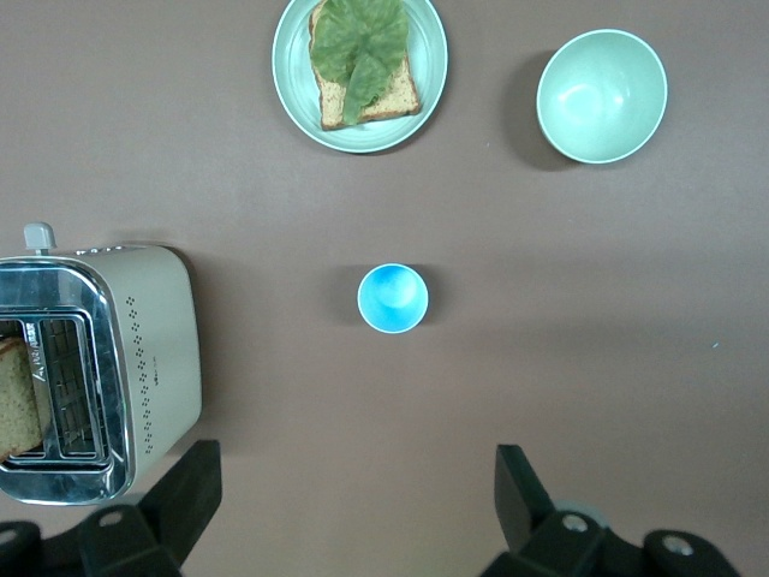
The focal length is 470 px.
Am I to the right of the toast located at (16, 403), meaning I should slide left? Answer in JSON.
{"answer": true}

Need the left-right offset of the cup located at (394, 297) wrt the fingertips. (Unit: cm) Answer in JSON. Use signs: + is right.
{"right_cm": 1.7}

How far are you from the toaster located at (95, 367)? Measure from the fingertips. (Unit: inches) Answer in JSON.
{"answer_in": 15.1}

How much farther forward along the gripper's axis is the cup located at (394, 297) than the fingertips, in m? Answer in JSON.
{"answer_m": 0.423}

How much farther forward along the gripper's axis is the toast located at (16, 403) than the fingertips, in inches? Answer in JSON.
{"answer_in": 10.8}

